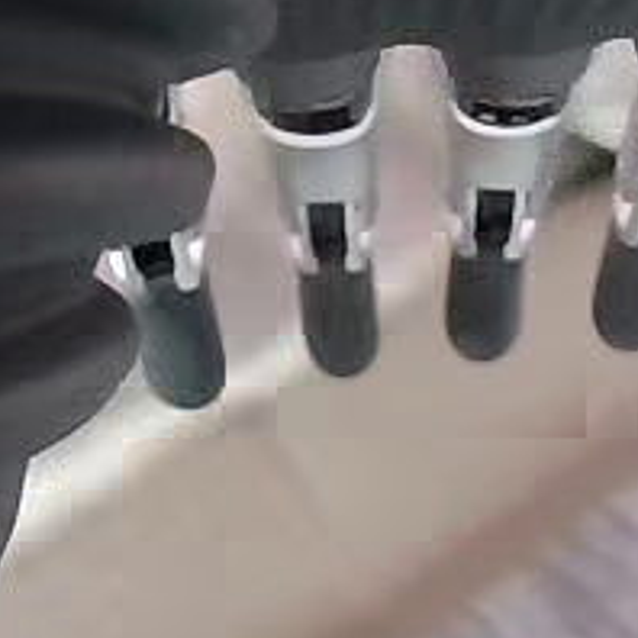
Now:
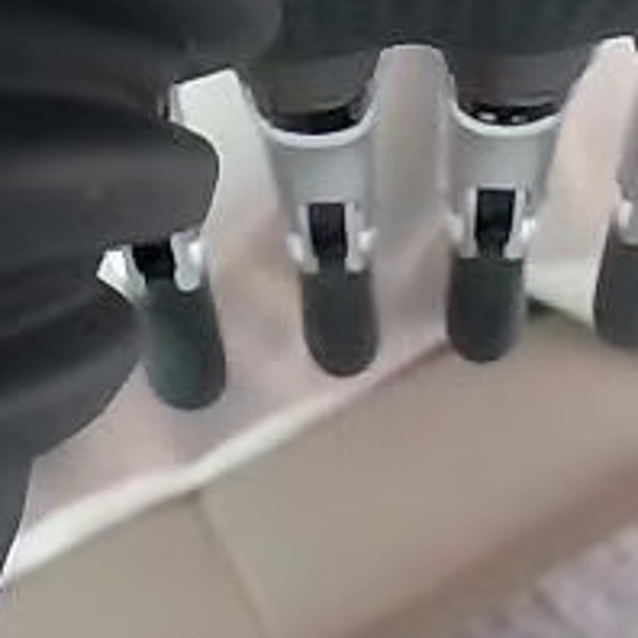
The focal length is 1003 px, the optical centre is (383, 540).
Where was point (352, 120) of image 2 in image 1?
on the gripper
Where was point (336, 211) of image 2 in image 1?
on the gripper
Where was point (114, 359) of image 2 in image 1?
on the gripper
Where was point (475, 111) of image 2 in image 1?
on the gripper
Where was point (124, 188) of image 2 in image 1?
on the gripper
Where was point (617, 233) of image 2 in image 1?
on the gripper
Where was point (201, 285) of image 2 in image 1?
on the gripper
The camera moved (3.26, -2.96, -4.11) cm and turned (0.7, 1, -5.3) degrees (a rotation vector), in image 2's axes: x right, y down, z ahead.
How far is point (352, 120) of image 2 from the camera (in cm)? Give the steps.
In image 1: it moves with the camera, so can't triangulate
Estimated depth: about 13.1 cm
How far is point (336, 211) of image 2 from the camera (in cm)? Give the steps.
In image 1: it moves with the camera, so can't triangulate
Estimated depth: about 14.7 cm
